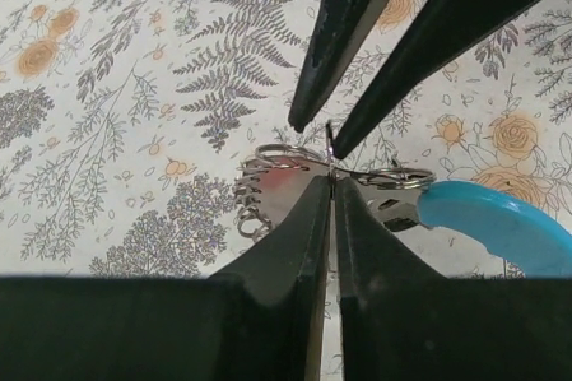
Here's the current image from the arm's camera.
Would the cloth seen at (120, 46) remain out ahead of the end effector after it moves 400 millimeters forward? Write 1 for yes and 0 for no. 0
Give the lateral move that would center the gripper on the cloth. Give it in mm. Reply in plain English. For the cloth: 185 millimeters to the left.
